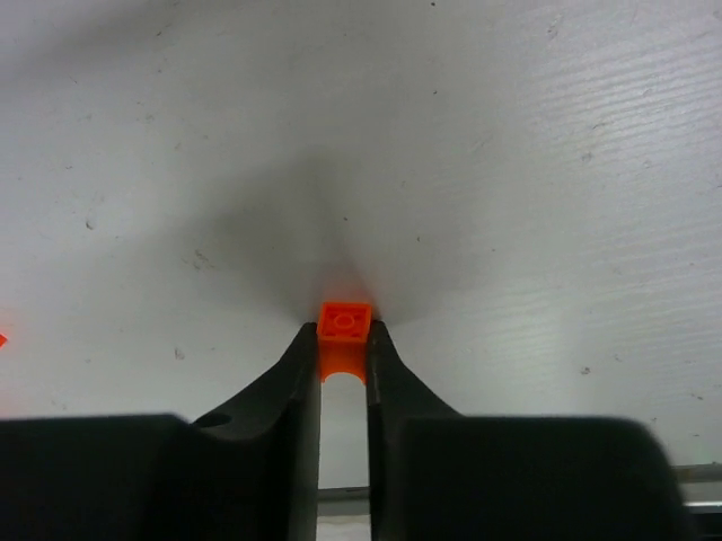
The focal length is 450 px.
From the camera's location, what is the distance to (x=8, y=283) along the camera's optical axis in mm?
154

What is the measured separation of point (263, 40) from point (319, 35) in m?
0.01

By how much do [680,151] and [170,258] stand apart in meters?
0.14

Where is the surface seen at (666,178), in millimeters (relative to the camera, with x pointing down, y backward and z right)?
(-23, -107, 73)

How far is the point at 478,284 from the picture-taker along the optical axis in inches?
5.28

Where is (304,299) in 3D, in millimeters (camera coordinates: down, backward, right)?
(8, -145, -19)

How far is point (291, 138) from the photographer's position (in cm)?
10.9

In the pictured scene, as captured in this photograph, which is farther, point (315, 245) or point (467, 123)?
point (315, 245)

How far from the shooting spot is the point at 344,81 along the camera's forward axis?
99 mm

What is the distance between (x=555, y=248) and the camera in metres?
0.12

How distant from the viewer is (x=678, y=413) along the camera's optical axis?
16.5cm

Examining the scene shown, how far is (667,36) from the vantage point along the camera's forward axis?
88 mm

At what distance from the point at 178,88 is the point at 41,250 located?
80 millimetres

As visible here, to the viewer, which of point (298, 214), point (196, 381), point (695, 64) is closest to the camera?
point (695, 64)

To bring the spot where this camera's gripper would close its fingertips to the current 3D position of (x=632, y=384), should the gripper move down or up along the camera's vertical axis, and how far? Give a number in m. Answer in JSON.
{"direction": "down", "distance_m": 0.020}

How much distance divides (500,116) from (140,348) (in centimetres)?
15.1

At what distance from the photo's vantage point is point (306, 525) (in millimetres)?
96

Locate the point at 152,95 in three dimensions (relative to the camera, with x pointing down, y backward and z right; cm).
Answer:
(-4.3, -10.6, -5.0)

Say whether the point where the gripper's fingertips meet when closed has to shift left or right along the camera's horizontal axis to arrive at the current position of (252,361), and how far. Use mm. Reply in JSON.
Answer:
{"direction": "left", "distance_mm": 37}

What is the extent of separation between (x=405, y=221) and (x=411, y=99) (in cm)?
3.3

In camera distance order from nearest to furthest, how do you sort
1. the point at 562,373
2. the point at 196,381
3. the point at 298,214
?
the point at 298,214 < the point at 562,373 < the point at 196,381

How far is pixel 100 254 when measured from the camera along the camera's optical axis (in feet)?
0.46

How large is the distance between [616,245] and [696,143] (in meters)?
0.03

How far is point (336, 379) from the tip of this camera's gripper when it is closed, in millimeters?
31

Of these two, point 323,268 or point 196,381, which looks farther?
point 196,381

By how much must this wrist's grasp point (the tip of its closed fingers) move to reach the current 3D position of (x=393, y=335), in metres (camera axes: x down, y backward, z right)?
(0.002, -0.003, 0.015)
